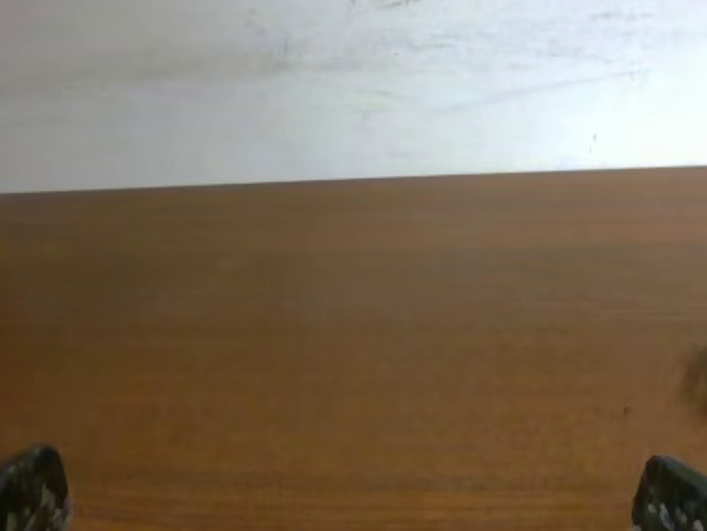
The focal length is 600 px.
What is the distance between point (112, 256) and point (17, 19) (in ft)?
0.889

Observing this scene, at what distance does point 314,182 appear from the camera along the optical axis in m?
0.646

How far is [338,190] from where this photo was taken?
62.5cm

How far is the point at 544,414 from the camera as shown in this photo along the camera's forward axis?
331mm

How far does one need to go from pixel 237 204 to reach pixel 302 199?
67mm

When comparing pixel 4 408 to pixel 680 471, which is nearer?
pixel 680 471

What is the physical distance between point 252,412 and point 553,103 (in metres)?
0.416

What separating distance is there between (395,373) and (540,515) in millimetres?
125

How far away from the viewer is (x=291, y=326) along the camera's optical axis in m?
0.427

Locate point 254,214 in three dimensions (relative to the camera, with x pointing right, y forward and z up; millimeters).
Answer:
(-99, 597, 51)

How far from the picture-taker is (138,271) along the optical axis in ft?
1.707

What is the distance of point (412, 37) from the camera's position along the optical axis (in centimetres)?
56.1

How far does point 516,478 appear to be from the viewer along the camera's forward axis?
29.5 centimetres

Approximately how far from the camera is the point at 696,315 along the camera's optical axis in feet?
1.278

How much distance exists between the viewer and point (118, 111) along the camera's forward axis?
64.0 centimetres

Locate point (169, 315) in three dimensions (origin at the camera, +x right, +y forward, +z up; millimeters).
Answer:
(-140, 455, -38)

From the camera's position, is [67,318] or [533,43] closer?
[67,318]

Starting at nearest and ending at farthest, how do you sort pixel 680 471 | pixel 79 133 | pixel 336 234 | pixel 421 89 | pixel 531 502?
pixel 680 471 → pixel 531 502 → pixel 336 234 → pixel 421 89 → pixel 79 133

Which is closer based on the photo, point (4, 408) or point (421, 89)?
point (4, 408)

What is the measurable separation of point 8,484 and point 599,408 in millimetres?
313

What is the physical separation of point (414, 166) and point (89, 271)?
1.091ft

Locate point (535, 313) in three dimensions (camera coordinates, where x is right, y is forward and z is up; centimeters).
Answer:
(12.6, 41.0, -3.3)

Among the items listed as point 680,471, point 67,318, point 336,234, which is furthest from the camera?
point 336,234
